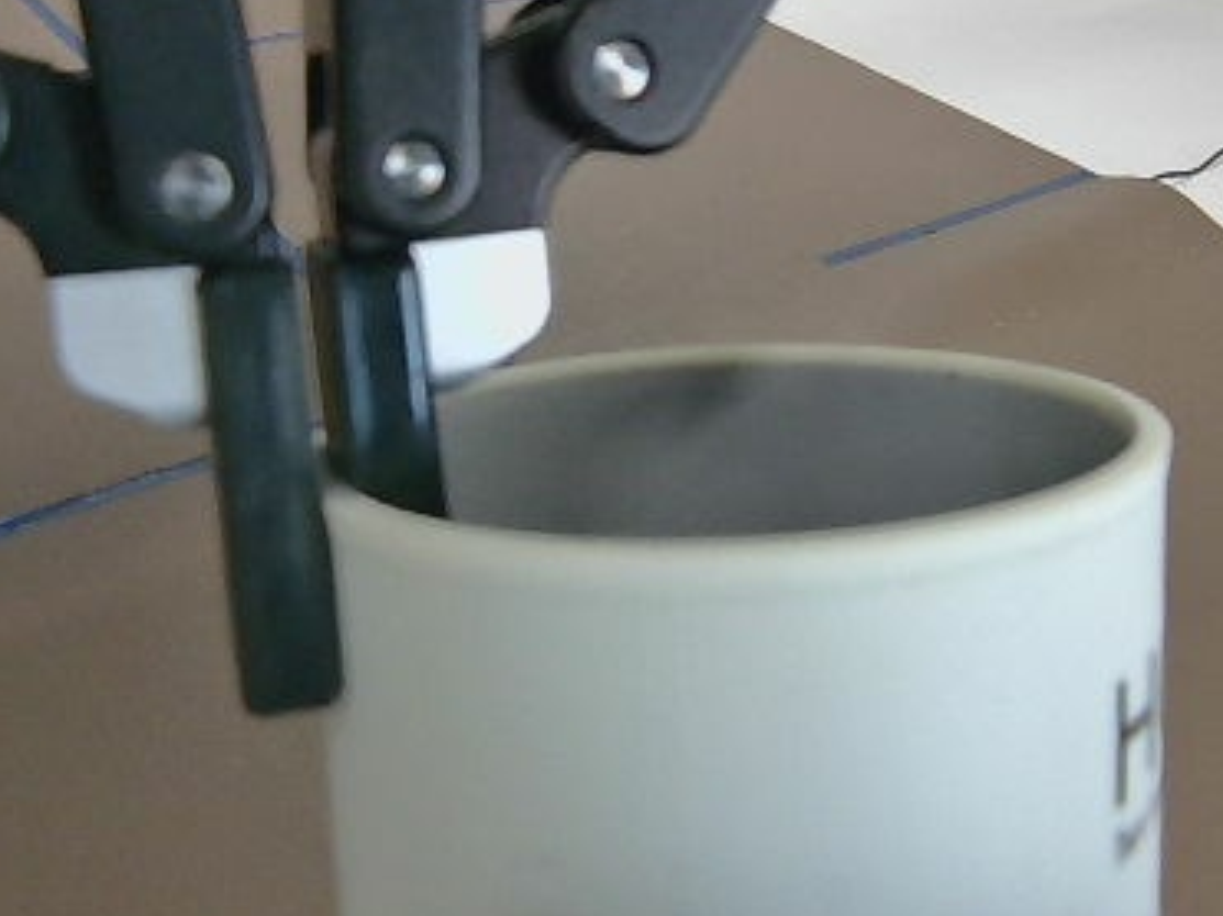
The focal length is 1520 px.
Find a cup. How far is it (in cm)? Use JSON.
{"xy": [749, 719], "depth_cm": 11.1}
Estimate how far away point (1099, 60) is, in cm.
126.8
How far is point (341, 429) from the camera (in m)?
0.13
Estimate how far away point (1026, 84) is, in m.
1.21
